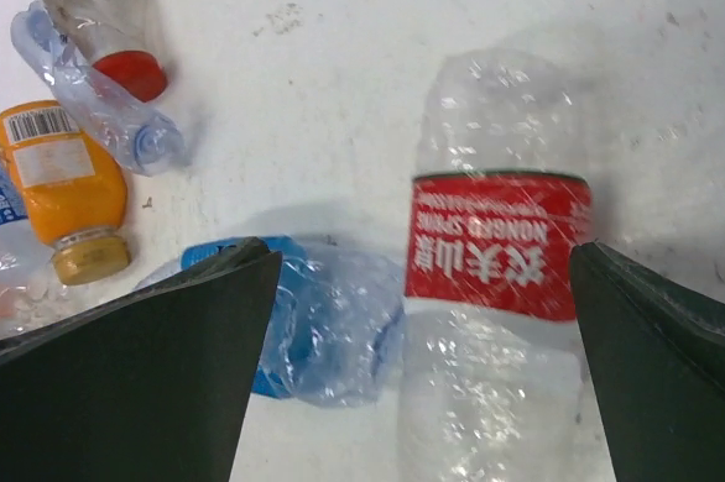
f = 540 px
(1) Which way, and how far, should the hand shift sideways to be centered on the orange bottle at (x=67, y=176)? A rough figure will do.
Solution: 9 inches left
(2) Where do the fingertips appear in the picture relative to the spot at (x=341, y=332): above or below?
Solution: above
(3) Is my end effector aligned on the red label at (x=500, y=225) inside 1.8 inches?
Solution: yes
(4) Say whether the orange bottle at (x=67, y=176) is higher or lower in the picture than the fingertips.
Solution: higher
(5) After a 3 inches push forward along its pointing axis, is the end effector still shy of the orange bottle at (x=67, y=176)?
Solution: yes
